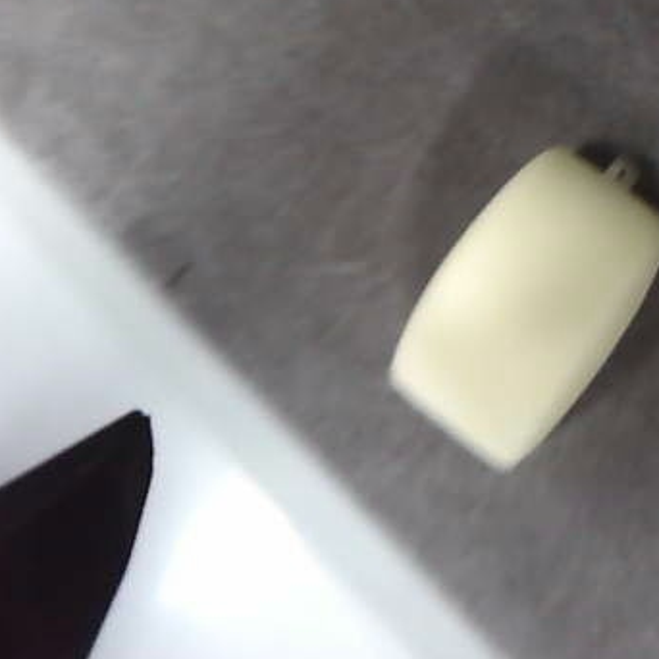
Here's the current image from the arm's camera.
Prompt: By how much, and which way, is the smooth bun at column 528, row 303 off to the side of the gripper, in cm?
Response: Right by 1.8cm

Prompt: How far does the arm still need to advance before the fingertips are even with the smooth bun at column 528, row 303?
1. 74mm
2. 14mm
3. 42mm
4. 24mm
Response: 3

